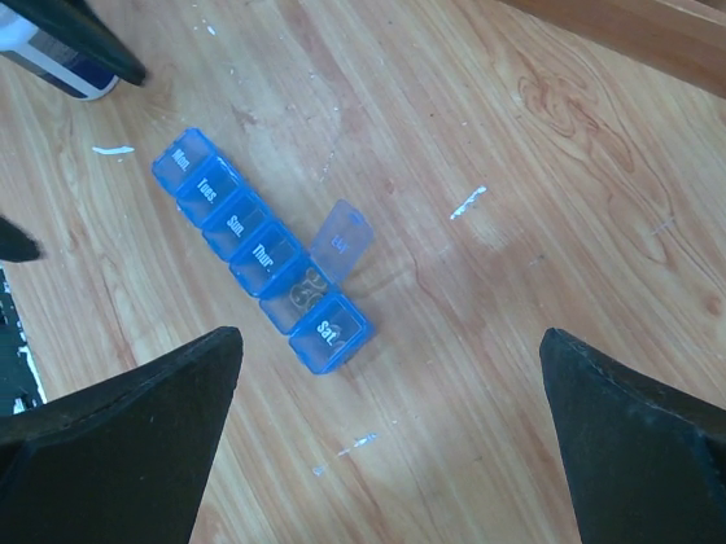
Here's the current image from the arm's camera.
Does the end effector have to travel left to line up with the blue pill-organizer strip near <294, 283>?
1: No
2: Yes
2
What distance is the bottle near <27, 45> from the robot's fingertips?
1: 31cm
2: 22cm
1
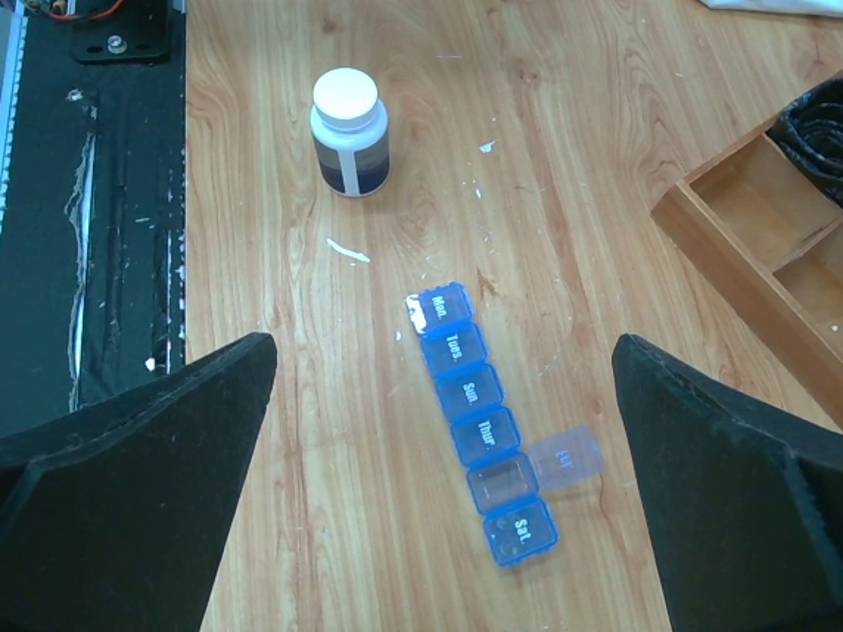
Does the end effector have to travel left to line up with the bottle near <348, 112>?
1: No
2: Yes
2
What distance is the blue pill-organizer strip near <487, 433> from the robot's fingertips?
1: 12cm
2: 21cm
2
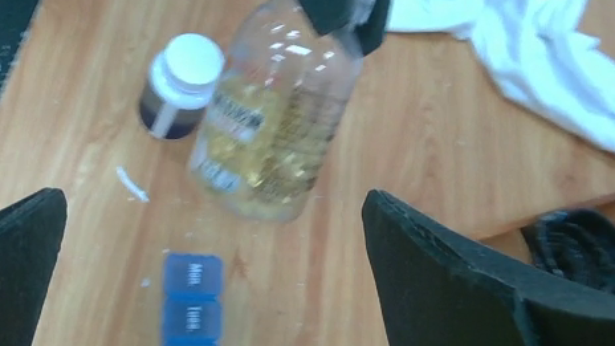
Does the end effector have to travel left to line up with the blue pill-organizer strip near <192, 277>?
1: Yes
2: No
1
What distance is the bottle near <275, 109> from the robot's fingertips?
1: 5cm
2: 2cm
1
